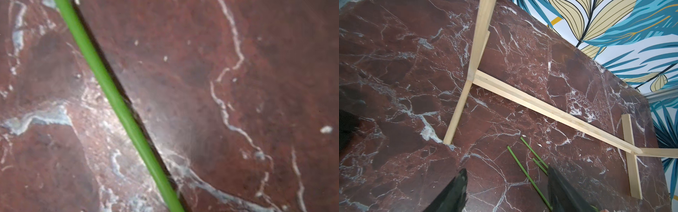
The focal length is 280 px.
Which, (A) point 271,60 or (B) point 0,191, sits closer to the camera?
(A) point 271,60

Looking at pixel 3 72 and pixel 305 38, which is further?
pixel 3 72

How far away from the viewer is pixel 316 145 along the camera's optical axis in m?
0.10

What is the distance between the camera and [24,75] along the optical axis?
0.12 metres

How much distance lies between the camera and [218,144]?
0.10 m

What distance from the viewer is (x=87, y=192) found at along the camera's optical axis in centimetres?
11.8

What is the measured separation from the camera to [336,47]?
0.09m

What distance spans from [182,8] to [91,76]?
0.138 feet

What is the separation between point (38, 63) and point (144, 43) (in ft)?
0.15

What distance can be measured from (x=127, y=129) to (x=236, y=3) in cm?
5.7

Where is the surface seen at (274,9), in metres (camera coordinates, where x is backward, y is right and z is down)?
(-0.096, 0.035, -0.029)

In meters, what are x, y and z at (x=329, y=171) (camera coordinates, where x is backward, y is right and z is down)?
(-0.094, 0.058, 0.022)

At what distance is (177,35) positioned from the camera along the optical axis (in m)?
0.10

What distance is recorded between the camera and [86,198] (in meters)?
0.12

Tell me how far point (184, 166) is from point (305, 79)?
5.3 centimetres

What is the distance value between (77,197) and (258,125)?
80 millimetres

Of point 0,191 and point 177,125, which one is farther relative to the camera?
point 0,191

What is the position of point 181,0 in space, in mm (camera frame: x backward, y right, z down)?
(-103, 5, -33)

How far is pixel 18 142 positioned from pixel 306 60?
119 mm

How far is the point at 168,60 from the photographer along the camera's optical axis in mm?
105

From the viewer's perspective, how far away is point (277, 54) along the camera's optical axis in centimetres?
9.6
